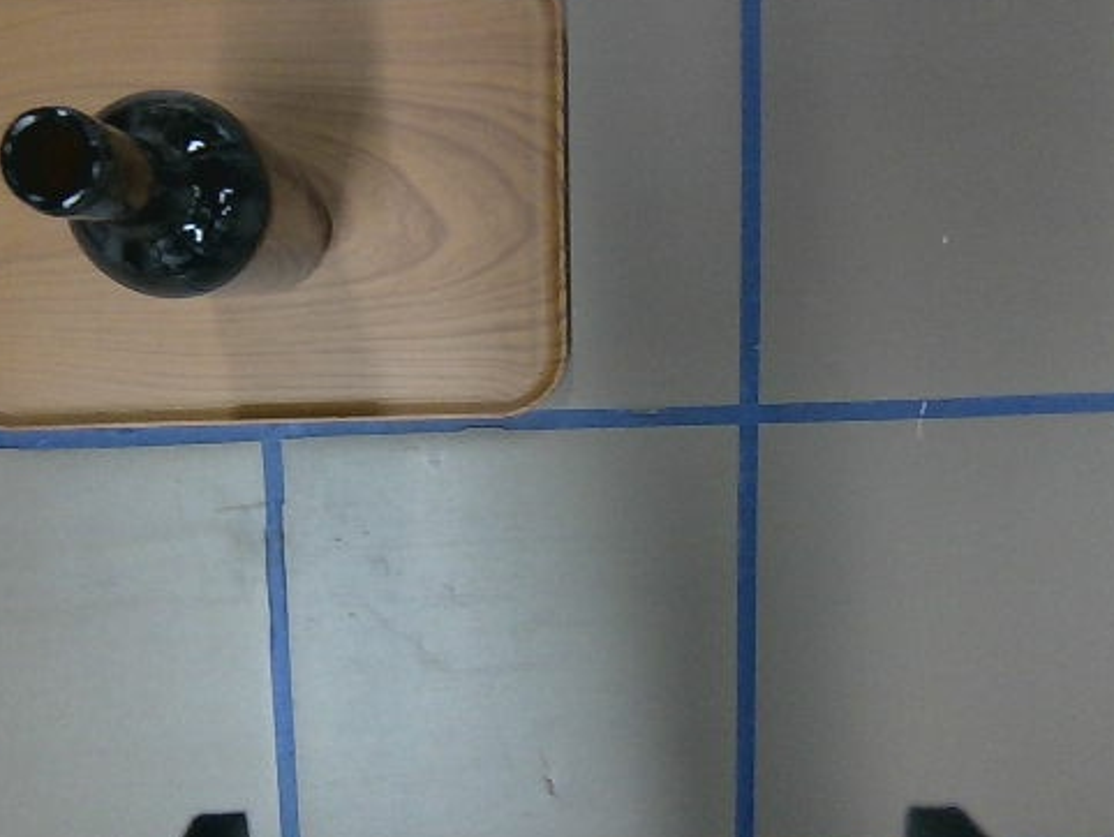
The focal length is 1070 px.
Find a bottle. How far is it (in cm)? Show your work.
Position in the image: (181, 209)
Edges: (99, 268), (231, 117)
Span in the image = sqrt((231 - 99)^2 + (268 - 117)^2) = 201 px
True span ≈ 6.8 cm
Distance from the camera = focal length * true span / span in the image = 1070 * 6.8 / 201 = 36.2 cm
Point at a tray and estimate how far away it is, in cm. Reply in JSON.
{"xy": [400, 75], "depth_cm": 51.7}
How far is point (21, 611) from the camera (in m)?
0.552
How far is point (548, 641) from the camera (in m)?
0.555
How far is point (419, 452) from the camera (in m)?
0.542
